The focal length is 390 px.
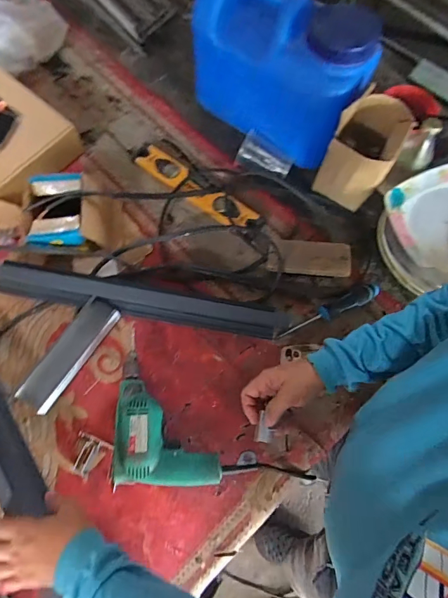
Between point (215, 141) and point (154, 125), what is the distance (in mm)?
133

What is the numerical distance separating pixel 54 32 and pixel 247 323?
786 millimetres

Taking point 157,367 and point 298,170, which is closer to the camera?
point 157,367

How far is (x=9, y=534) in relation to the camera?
441mm

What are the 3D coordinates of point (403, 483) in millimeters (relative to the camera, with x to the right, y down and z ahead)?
(143, 147, 307)

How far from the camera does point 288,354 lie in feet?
2.09

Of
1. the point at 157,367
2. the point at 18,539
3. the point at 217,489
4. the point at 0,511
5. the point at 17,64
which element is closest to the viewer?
the point at 18,539

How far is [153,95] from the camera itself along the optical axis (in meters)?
0.84

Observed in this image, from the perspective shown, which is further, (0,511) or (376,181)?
(376,181)

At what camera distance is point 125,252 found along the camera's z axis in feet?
2.27

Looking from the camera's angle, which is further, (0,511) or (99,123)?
(99,123)

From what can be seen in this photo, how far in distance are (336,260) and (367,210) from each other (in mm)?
196

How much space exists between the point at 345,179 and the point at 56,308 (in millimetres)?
544

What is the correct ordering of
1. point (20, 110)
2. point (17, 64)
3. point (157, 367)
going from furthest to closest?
point (17, 64) > point (20, 110) > point (157, 367)

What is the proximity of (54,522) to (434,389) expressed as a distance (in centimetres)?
43.9

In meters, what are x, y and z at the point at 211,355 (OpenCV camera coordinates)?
(-0.022, 0.097, 0.659)

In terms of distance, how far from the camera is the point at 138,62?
2.880 ft

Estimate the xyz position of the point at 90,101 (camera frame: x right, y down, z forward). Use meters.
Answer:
(-0.287, -0.424, 0.828)

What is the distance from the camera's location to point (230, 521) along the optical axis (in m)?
0.57

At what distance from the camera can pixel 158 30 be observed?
0.88m

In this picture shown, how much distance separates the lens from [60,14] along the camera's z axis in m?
0.87

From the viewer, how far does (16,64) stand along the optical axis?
31.90 inches

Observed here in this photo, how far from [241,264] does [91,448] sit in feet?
1.31
